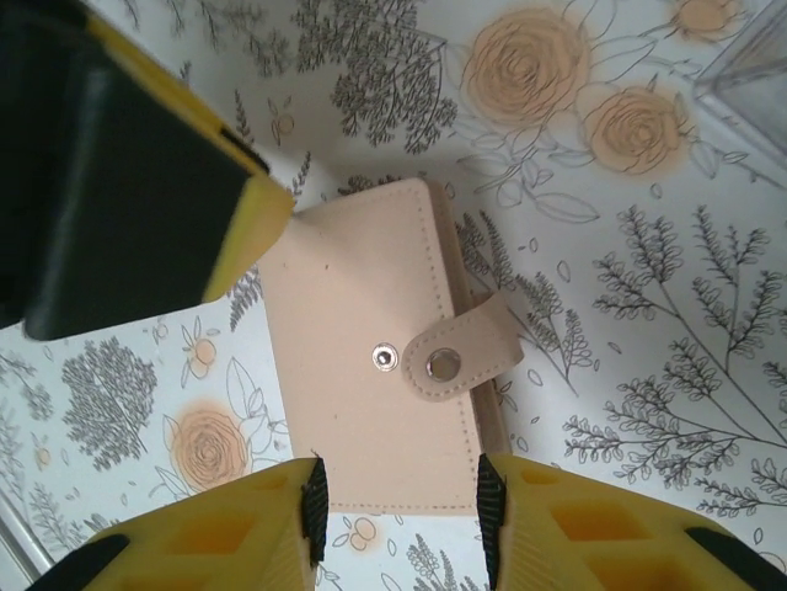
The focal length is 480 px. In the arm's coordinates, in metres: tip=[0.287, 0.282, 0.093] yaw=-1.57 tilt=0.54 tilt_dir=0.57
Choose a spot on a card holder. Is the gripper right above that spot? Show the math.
Card holder: pixel (389, 353)
Spot straight below the gripper: (456, 412)
Gap right in the image ≈ -0.021 m
Gap up in the image ≈ 0.018 m
Image right, in the arm's axes = (cos(yaw), sin(yaw)) = (cos(-1.57), sin(-1.57)) = (0.001, -1.000)
Image up, in the arm's axes = (-sin(yaw), cos(yaw)) = (1.000, 0.001)
Move = gap right · image right + gap up · image up = -0.021 · (0.001, -1.000) + 0.018 · (1.000, 0.001) = (0.018, 0.021) m
Target = tip + move = (0.287, 0.282) + (0.018, 0.021) = (0.305, 0.303) m
Distance to move = √(0.018² + 0.021²) = 0.028 m
Lined up (within 0.02 m)? 0.028 ≥ 0.02, so no
